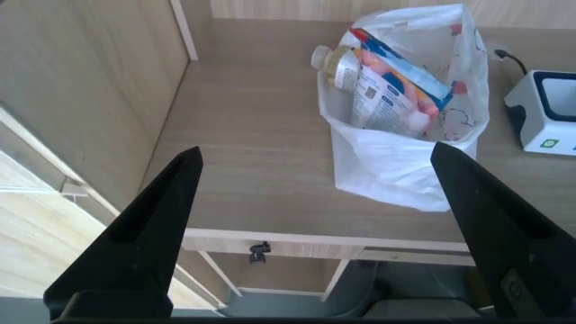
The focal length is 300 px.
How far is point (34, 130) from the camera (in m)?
0.239
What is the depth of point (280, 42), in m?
0.570
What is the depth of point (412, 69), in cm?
31.1
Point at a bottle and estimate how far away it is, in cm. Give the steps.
Pixel: (337, 62)
Edge pixels: (330, 83), (340, 46)
Size in the image = sqrt((340 - 330)^2 + (83 - 46)^2) = 38 px
Real size: about 5.9 cm
Distance from the camera = focal length * real size / size in the image = 300 * 5.9 / 38 = 46.6 cm
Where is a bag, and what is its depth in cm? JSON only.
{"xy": [382, 166], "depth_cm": 32.9}
